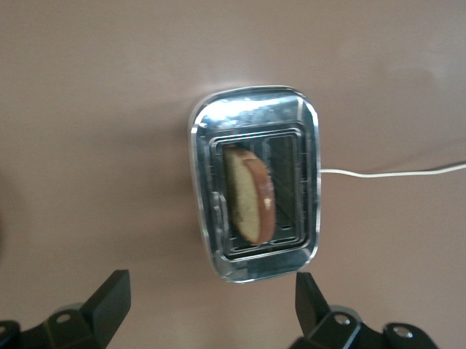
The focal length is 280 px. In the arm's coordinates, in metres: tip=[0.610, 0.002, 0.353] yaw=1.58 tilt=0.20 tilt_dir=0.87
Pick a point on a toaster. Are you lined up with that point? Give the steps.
Toaster: at (255, 184)
Where the gripper would land: (201, 191)
Offset right in the picture ≈ 0.053 m
Offset up in the picture ≈ 0.018 m
Picture right, in the arm's axes = (cos(yaw), sin(yaw)) = (cos(1.58), sin(1.58)) = (-0.009, 1.000)
Picture up, in the arm's axes = (-sin(yaw), cos(yaw)) = (-1.000, -0.009)
Move = offset right × picture right + offset up × picture up = 0.053 × (-0.009, 1.000) + 0.018 × (-1.000, -0.009) = (-0.018, 0.053) m
Target = tip + move = (0.610, 0.002) + (-0.018, 0.053) = (0.592, 0.055) m
Distance to move = √((-0.018)² + 0.053²) = 0.056 m
Lined up (within 0.02 m)? 0.056 ≥ 0.02, so no
